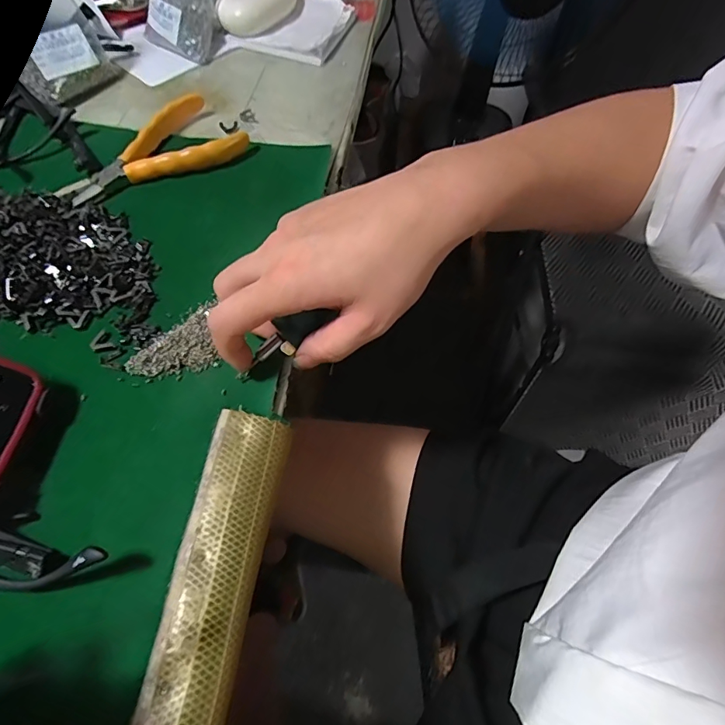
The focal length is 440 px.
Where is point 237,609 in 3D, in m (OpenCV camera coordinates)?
(-0.060, 0.118, 0.211)

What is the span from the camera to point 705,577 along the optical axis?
6.68 inches

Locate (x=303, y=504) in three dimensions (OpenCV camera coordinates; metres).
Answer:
(-0.054, 0.129, 0.403)

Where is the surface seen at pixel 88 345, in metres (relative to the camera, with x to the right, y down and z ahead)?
(-0.169, -0.011, 0.273)

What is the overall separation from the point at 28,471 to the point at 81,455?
0.95 inches

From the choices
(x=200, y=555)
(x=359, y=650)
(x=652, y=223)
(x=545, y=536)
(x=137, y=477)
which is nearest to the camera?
(x=200, y=555)

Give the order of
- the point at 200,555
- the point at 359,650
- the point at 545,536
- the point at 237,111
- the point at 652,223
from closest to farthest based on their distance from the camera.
the point at 200,555, the point at 652,223, the point at 545,536, the point at 237,111, the point at 359,650

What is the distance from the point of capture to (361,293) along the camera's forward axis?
21.1 cm

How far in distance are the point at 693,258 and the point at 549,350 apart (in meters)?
0.535

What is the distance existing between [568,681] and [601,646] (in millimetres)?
24

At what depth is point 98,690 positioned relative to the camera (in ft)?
0.634

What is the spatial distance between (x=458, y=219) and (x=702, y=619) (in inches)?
7.49

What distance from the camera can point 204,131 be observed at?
388 mm

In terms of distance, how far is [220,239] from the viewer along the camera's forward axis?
325mm

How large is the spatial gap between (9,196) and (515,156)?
33.3cm

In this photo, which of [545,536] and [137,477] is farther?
[545,536]

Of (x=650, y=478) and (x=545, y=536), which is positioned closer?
(x=650, y=478)

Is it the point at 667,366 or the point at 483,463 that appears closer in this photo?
the point at 483,463

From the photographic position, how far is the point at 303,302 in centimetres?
21.4

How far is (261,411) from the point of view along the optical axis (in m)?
0.258

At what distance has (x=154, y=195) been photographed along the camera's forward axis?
1.112 ft

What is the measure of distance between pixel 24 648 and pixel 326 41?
52.7 centimetres

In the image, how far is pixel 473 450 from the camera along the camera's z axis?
414 millimetres
